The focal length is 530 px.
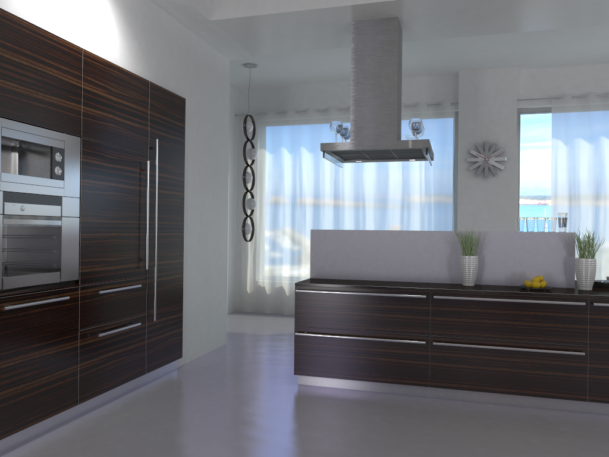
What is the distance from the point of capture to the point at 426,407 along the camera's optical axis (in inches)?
153

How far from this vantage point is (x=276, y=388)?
4.29m

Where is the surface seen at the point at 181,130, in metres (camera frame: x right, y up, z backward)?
(-1.12, 0.90, -4.82)

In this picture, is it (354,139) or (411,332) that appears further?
(354,139)

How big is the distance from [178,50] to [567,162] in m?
5.08

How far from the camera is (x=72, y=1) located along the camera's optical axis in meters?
3.54

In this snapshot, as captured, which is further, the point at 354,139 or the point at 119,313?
the point at 354,139

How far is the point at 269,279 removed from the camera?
8.03 metres

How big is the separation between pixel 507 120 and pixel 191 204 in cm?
444

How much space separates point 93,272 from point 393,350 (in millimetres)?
2316

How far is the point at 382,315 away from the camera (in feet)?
13.7

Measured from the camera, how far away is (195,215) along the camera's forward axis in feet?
17.1

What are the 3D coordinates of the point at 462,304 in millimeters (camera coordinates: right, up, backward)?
(1200, -581, -4007)

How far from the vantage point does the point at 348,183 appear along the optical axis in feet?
25.4

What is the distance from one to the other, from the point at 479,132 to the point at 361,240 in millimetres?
3395

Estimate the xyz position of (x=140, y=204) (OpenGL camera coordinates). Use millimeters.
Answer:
(-1311, 187, -4206)

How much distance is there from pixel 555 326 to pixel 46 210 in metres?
3.55

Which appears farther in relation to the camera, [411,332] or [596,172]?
[596,172]

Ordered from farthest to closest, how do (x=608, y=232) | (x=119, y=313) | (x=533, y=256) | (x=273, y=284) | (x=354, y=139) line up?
(x=273, y=284) > (x=608, y=232) > (x=354, y=139) > (x=533, y=256) > (x=119, y=313)

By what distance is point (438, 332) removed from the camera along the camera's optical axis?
160 inches

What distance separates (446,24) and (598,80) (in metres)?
3.26

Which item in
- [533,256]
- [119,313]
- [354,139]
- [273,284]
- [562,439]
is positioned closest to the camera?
[562,439]

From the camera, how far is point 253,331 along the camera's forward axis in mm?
6683
